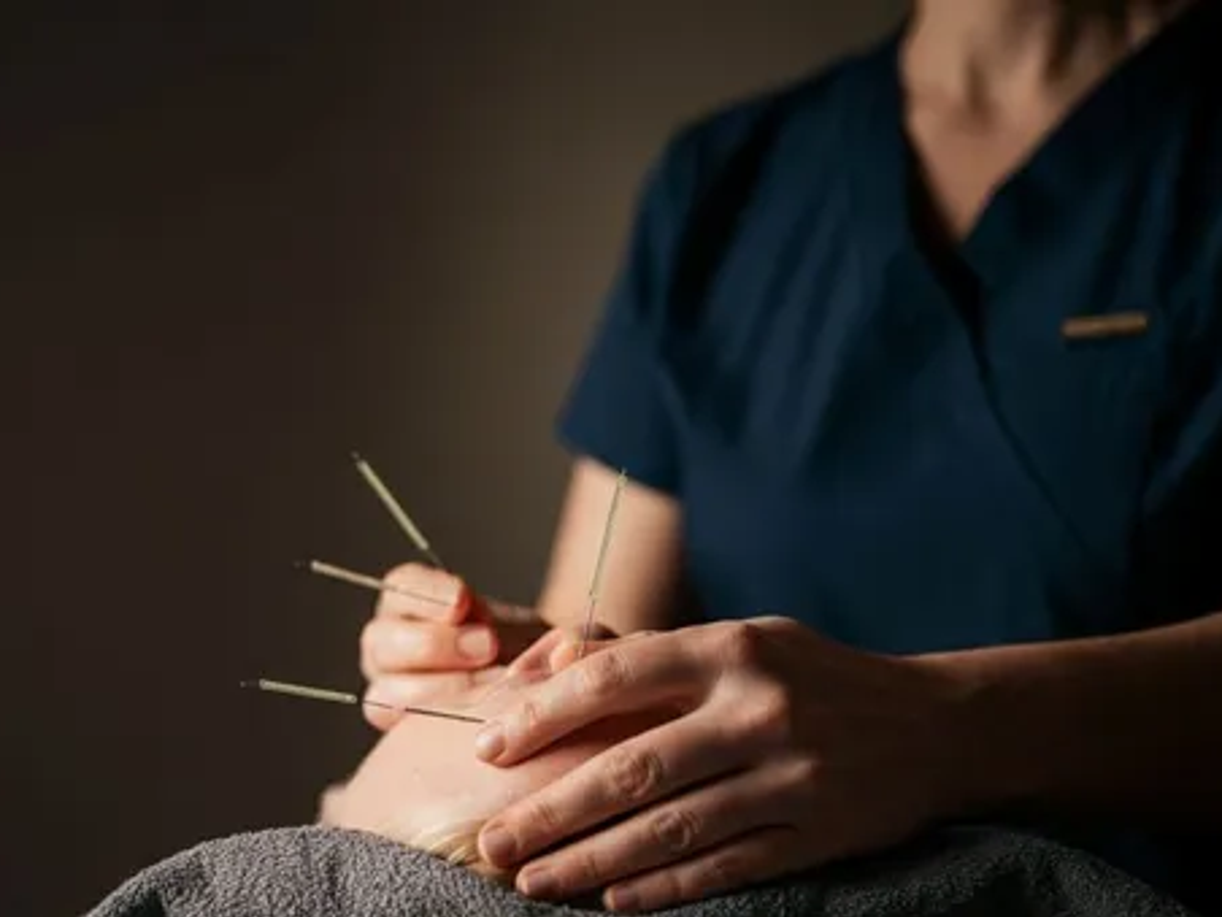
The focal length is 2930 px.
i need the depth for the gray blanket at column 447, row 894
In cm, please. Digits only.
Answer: 95.9
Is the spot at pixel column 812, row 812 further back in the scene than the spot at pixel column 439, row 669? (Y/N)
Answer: N
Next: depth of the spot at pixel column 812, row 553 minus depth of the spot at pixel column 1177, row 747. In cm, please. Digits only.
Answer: 31.5
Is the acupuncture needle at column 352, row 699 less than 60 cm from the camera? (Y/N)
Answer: N
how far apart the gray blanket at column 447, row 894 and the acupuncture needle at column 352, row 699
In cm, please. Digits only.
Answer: 19.2
